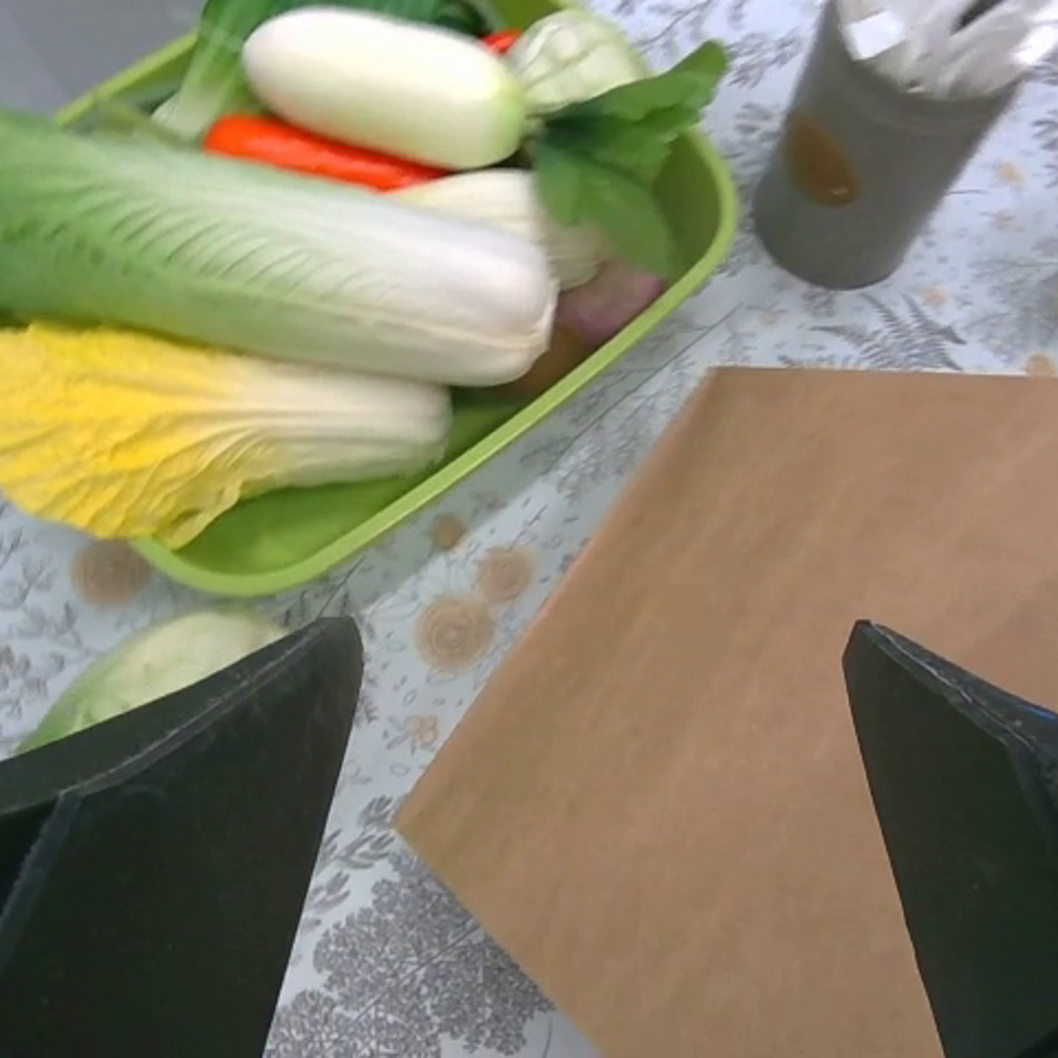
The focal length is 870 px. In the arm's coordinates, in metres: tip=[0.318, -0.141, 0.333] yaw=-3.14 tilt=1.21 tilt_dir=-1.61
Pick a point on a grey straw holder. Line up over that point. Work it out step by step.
Grey straw holder: at (871, 155)
Where the gripper would land: (545, 768)
Error right in the image ≈ 0.149 m
Error up in the image ≈ 0.290 m
Image right, in the arm's axes = (cos(yaw), sin(yaw)) = (cos(-3.14), sin(-3.14)) = (-1.000, -0.002)
Image up, in the arm's axes = (-sin(yaw), cos(yaw)) = (0.002, -1.000)
Move = error right × image right + error up × image up = 0.149 × (-1.000, -0.002) + 0.290 × (0.002, -1.000) = (-0.148, -0.290) m
Target = tip + move = (0.318, -0.141) + (-0.148, -0.290) = (0.170, -0.431) m
Distance to move = √((-0.148)² + (-0.290)²) = 0.326 m
Lined up to begin with (within 0.02 m)? 0.326 ≥ 0.02, so no
